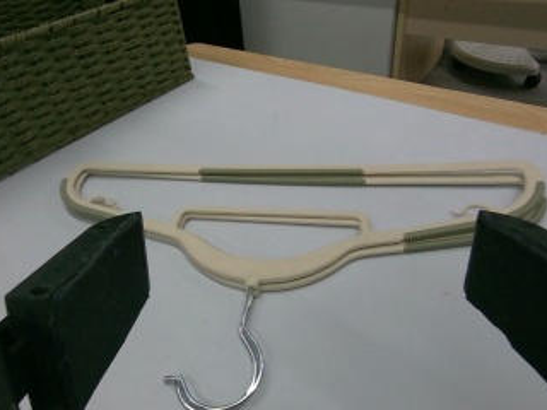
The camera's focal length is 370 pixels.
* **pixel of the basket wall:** [40, 77]
